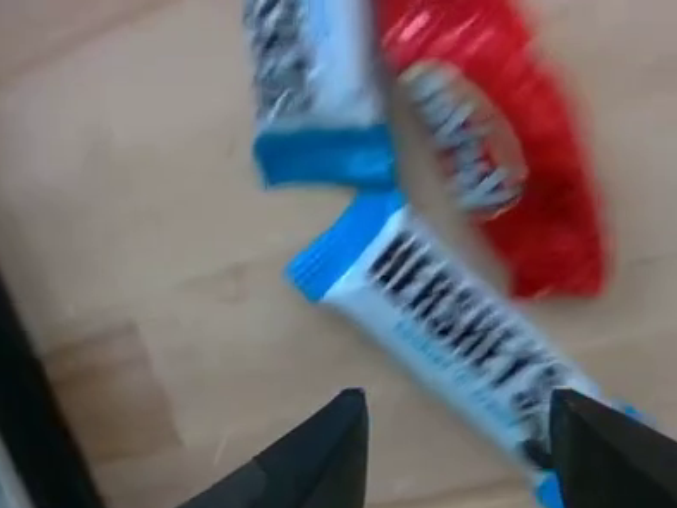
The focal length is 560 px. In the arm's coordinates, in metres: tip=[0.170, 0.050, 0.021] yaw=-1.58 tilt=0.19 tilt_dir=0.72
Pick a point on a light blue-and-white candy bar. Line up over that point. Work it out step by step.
Light blue-and-white candy bar: pixel (457, 346)
Spot straight below the gripper: (465, 373)
Offset right in the image ≈ -0.002 m
Offset up in the image ≈ 0.006 m
Image right, in the arm's axes = (cos(yaw), sin(yaw)) = (cos(-1.58), sin(-1.58)) = (-0.009, -1.000)
Image up, in the arm's axes = (-sin(yaw), cos(yaw)) = (1.000, -0.009)
Move = offset right × image right + offset up × image up = -0.002 × (-0.009, -1.000) + 0.006 × (1.000, -0.009) = (0.006, 0.002) m
New position = tip + move = (0.170, 0.050) + (0.006, 0.002) = (0.176, 0.052) m
Distance to move = √(0.006² + 0.002²) = 0.006 m
Lined up before the move (within 0.02 m)? 0.006 < 0.02, so yes
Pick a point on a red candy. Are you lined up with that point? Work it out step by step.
Red candy: pixel (500, 145)
Spot straight below the gripper: (465, 373)
Offset right in the image ≈ 0.007 m
Offset up in the image ≈ 0.052 m
Image right, in the arm's axes = (cos(yaw), sin(yaw)) = (cos(-1.58), sin(-1.58)) = (-0.009, -1.000)
Image up, in the arm's axes = (-sin(yaw), cos(yaw)) = (1.000, -0.009)
Move = offset right × image right + offset up × image up = 0.007 × (-0.009, -1.000) + 0.052 × (1.000, -0.009) = (0.052, -0.007) m
New position = tip + move = (0.170, 0.050) + (0.052, -0.007) = (0.222, 0.043) m
Distance to move = √(0.052² + (-0.007)²) = 0.052 m
Lined up (within 0.02 m)? 0.052 ≥ 0.02, so no
